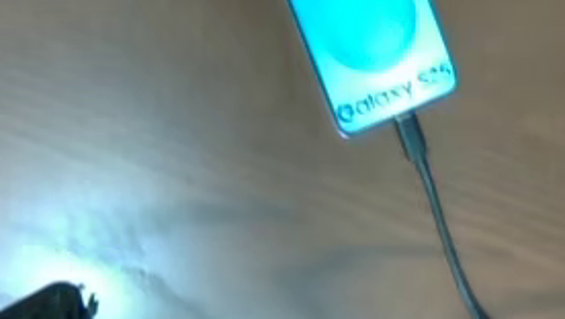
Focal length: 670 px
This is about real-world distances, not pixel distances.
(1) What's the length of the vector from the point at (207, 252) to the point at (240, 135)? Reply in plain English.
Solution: A straight line from the point at (207, 252) to the point at (240, 135) would be 6cm long.
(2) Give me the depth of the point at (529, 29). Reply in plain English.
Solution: From where the picture was taken, the point at (529, 29) is about 35cm away.
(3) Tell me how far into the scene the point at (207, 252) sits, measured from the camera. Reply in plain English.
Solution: The distance between the lens and the point at (207, 252) is 34cm.
